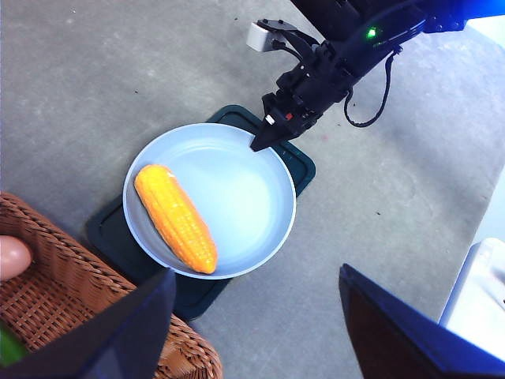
1. Hooking the yellow-orange corn and towing it leftward across the picture would take it which way, toward the centre or away from the centre?
away from the centre
2. Were the photo reflected across its horizontal midline, where would the yellow-orange corn end up, right or left?
left
3. If only the green pepper at pixel (13, 350) can be moved, which way, right or left, should it go in the camera image to line up with the gripper?
right
4. Suppose the lens faces south horizontally: is the black tray at pixel (109, 236) more to the east or west of the image centre?
east
